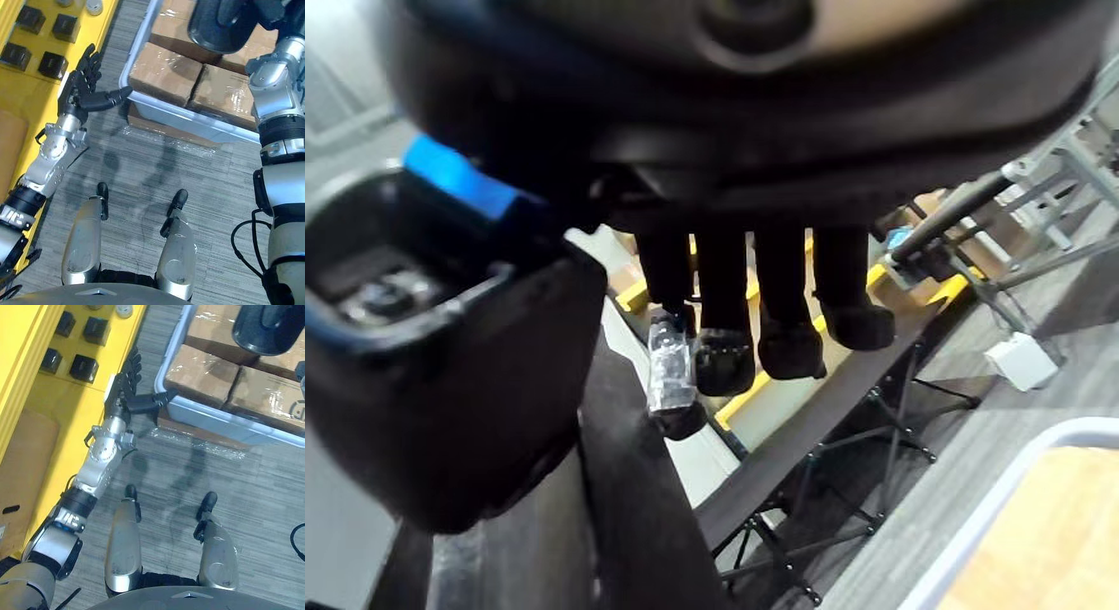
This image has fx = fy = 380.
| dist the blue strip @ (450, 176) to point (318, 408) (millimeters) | 32 |
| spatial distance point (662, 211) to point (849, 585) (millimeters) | 1485 |
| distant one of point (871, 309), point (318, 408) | point (871, 309) |
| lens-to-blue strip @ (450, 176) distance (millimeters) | 52 |
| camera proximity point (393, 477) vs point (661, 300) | point (393, 477) |
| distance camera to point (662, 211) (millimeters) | 62 |
